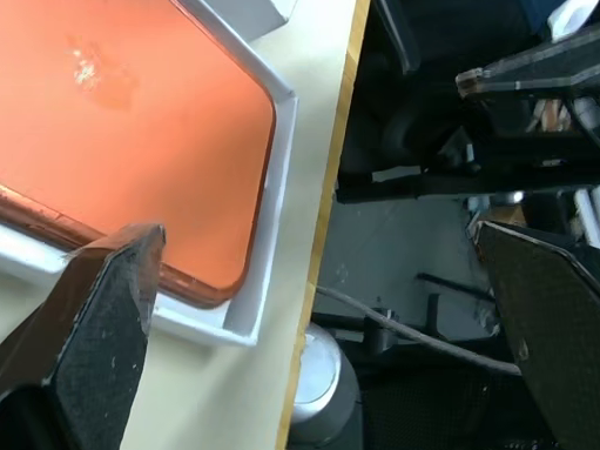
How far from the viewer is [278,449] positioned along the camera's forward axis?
6.66 inches

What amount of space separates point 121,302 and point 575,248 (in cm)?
7.6

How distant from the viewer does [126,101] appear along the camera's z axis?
0.13 m

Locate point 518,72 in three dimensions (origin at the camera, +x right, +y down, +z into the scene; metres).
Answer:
(0.053, -0.037, 0.113)

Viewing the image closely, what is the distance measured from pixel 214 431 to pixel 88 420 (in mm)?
91

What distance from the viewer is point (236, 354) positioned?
6.22 inches

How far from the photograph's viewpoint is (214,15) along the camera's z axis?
15.5 centimetres

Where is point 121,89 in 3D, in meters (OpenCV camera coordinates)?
(-0.051, -0.038, 0.127)

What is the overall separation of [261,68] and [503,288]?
0.400ft

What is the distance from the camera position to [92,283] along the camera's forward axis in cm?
6.7

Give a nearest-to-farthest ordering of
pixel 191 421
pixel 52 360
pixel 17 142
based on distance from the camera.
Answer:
pixel 52 360 → pixel 17 142 → pixel 191 421

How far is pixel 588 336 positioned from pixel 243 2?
15.6cm

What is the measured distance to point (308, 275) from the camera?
0.634 ft

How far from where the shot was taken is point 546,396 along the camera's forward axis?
0.08m

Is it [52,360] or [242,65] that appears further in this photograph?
[242,65]

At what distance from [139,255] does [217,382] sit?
0.267 feet

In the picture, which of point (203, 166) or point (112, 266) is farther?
point (203, 166)

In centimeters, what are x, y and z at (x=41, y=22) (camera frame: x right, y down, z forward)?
(-6.5, -5.1, 11.0)

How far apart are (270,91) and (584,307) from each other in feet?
0.46

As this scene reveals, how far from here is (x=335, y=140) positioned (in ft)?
0.74

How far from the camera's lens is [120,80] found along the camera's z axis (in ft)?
0.42

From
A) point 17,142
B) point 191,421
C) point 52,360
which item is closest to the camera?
point 52,360

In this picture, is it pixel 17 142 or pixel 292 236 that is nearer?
pixel 17 142
